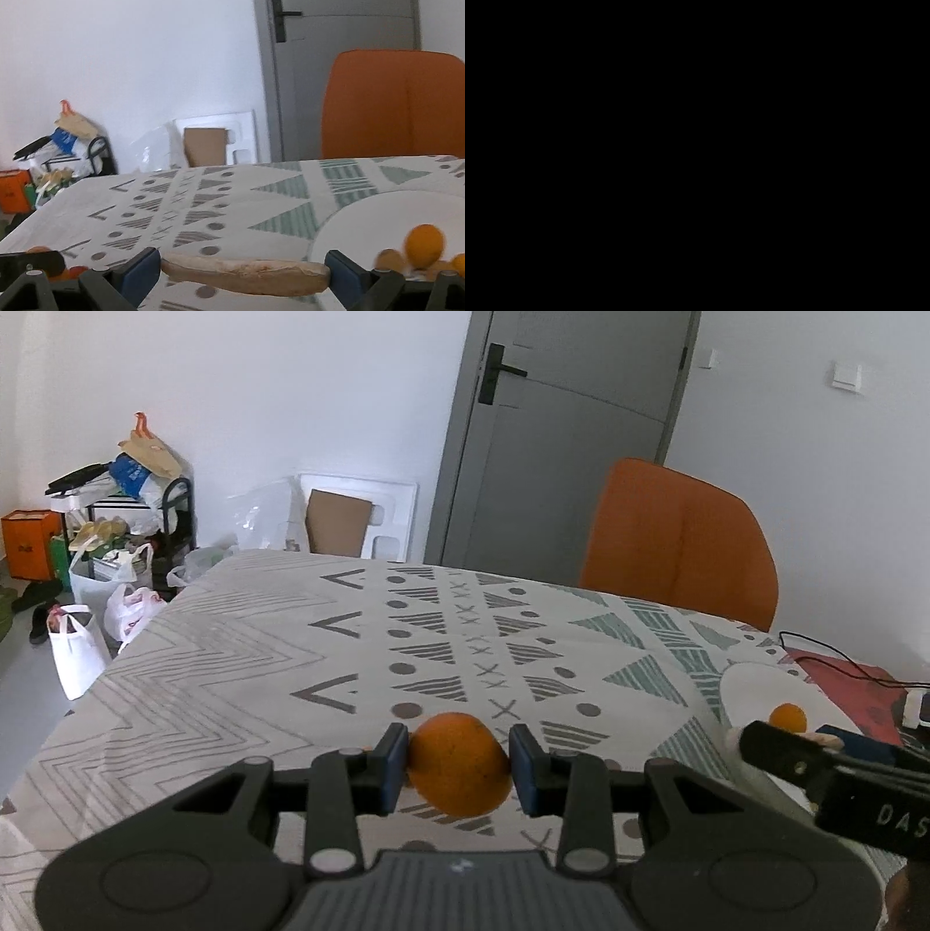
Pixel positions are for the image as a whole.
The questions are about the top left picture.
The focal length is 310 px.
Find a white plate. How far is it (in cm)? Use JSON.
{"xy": [441, 212], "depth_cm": 25.8}
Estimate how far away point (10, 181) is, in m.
1.888
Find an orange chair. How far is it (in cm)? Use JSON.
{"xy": [413, 103], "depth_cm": 65.2}
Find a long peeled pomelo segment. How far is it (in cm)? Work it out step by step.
Position in the image: (246, 273)
Opposite edges: (243, 293), (246, 259)
Span in the image = sqrt((246 - 243)^2 + (293 - 259)^2) = 34 px
Physical span: about 1.5 cm
Depth = focal length * physical span / span in the image = 310 * 1.5 / 34 = 13.7 cm
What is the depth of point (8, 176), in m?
1.870
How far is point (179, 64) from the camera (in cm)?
159.3
